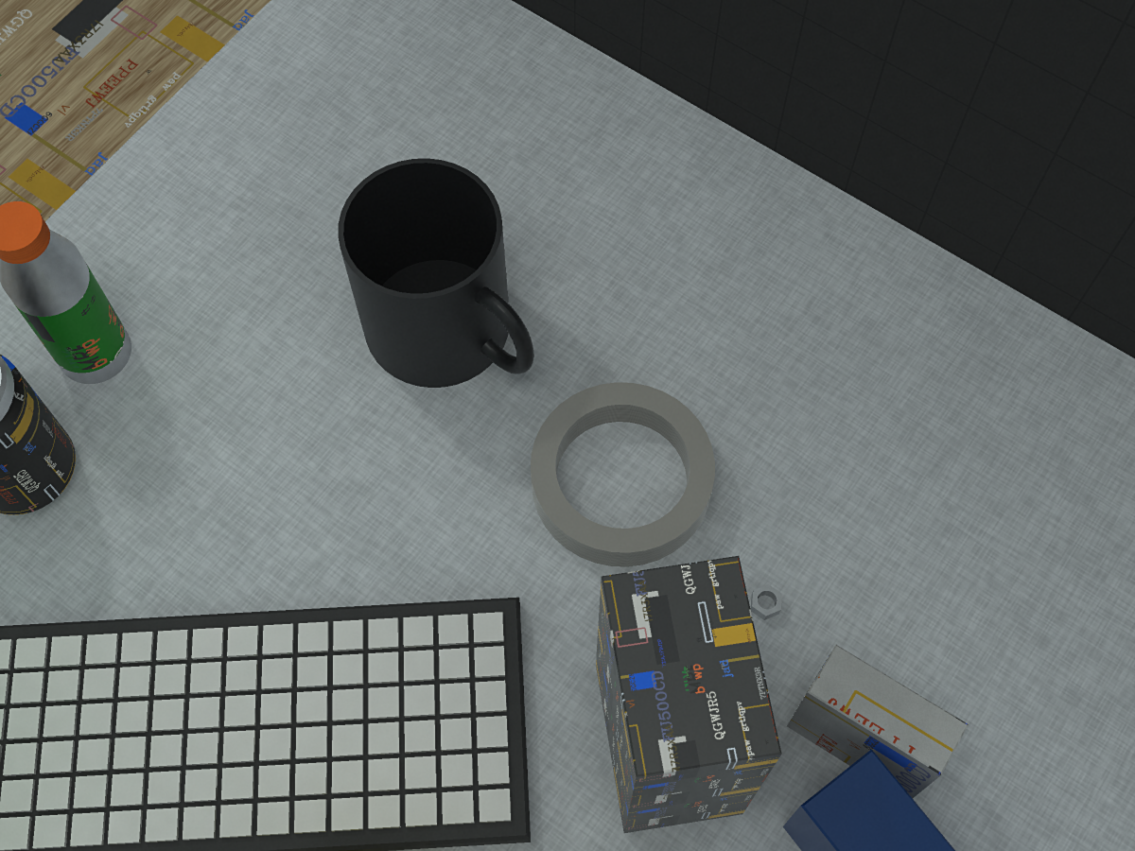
Find the depth of the spot at pixel 434,678. Use centimeters. No need to be exact. Don't use digits.

Seventy-eight centimetres.

Find the depth of the spot at pixel 414,799. Use centimeters. No need to be exact. Don't use digits.

Seventy-five centimetres.

Find the depth of the bottle at 60,297. Use centimeters. No need to be exact. Don't use digits.

Seventy-eight centimetres.

Find the depth of the keyboard at 267,731. Use centimeters. No need to be exact. Don't use digits.

Seventy-six centimetres.

Find the depth of the box at 683,693. Use centimeters. No need to be exact. Don't use digits.

Sixty-three centimetres.

